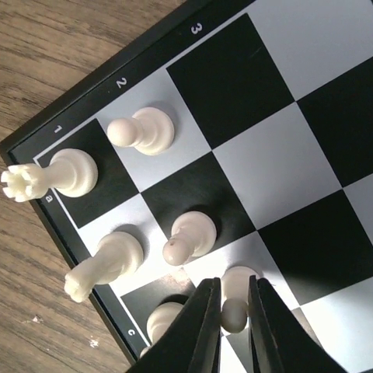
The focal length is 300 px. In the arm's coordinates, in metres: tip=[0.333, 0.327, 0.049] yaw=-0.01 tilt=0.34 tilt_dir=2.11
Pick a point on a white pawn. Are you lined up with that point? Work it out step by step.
White pawn: pixel (234, 287)
Spot straight below the gripper: (234, 295)
Offset right in the picture ~ -0.001 m
Offset up in the picture ~ -0.001 m
Picture right, in the arm's axes = (cos(yaw), sin(yaw)) = (cos(-0.01), sin(-0.01)) = (1.000, -0.010)
Picture up, in the arm's axes = (-sin(yaw), cos(yaw)) = (0.010, 1.000)
Move = offset right * picture right + offset up * picture up = -0.001 * (1.000, -0.010) + (-0.001) * (0.010, 1.000) = (-0.001, -0.001) m
Goal = tip + move = (0.333, 0.327) + (-0.001, -0.001) = (0.332, 0.326) m
Length of the move = sqrt((-0.001)**2 + (-0.001)**2) = 0.001 m
Lined up (within 0.02 m)? 0.001 < 0.02, so yes
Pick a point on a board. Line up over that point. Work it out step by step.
Board: pixel (324, 155)
Spot straight below the gripper: (234, 295)
Offset right in the picture ~ 0.027 m
Offset up in the picture ~ 0.043 m
Picture right, in the arm's axes = (cos(yaw), sin(yaw)) = (cos(-0.01), sin(-0.01)) = (1.000, -0.010)
Picture up, in the arm's axes = (-sin(yaw), cos(yaw)) = (0.010, 1.000)
Move = offset right * picture right + offset up * picture up = 0.027 * (1.000, -0.010) + 0.043 * (0.010, 1.000) = (0.027, 0.043) m
Goal = tip + move = (0.333, 0.327) + (0.027, 0.043) = (0.360, 0.370) m
Length of the move = sqrt(0.027**2 + 0.043**2) = 0.051 m
Already lined up (within 0.02 m)? 0.051 >= 0.02, so no
